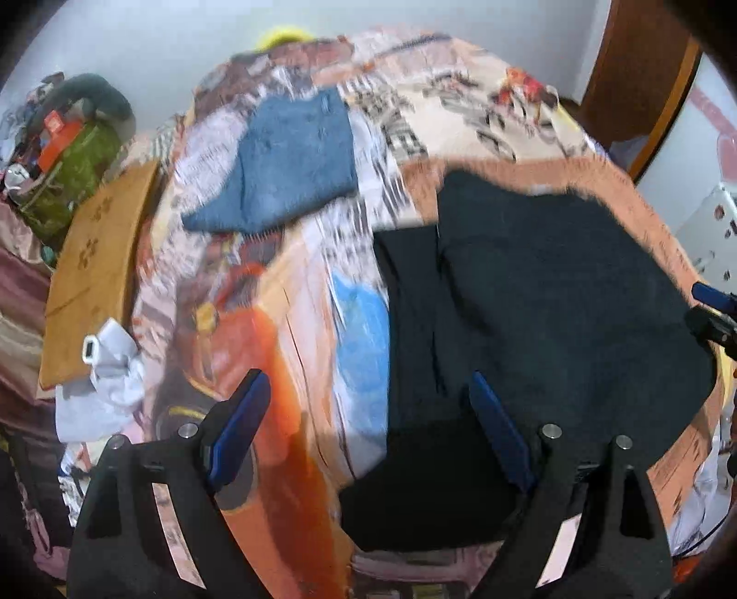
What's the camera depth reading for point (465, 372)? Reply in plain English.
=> That's 14.0 cm.
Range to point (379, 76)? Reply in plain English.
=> Its depth is about 47.6 cm.
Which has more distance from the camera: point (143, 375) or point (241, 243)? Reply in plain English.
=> Point (241, 243) is the farther one.
